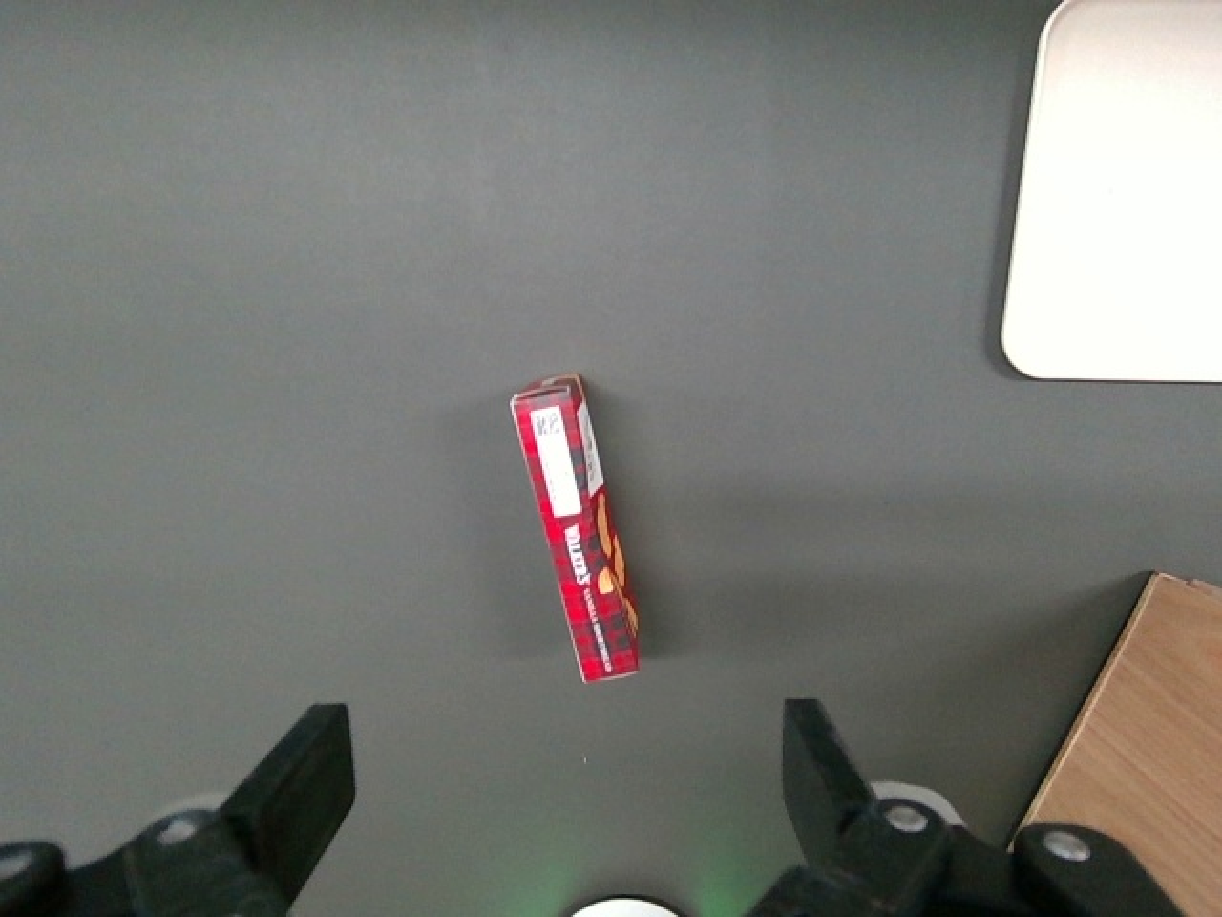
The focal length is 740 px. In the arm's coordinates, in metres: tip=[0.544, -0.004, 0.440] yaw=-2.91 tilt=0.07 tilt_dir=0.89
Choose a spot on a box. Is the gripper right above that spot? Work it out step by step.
Box: at (548, 411)
Going straight down, the gripper lands at: (629, 418)
Offset right in the image: about -0.051 m
Offset up in the image: about 0.019 m
Image right, in the arm's axes = (cos(yaw), sin(yaw)) = (cos(-2.91), sin(-2.91)) = (-0.973, -0.230)
Image up, in the arm's axes = (-sin(yaw), cos(yaw)) = (0.230, -0.973)
Move = offset right * image right + offset up * image up = -0.051 * (-0.973, -0.230) + 0.019 * (0.230, -0.973) = (0.054, -0.007) m
Goal = tip + move = (0.544, -0.004) + (0.054, -0.007) = (0.598, -0.011) m
Length of the move = sqrt(0.054^2 + (-0.007)^2) = 0.054 m
Lined up (within 0.02 m)? 0.054 >= 0.02, so no
